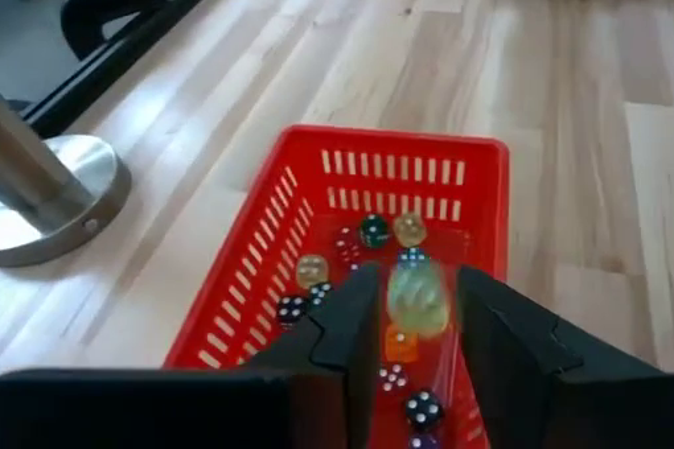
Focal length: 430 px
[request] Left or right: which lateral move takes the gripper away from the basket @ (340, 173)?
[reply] Right.
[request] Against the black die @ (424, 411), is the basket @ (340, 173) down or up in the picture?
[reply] Up.
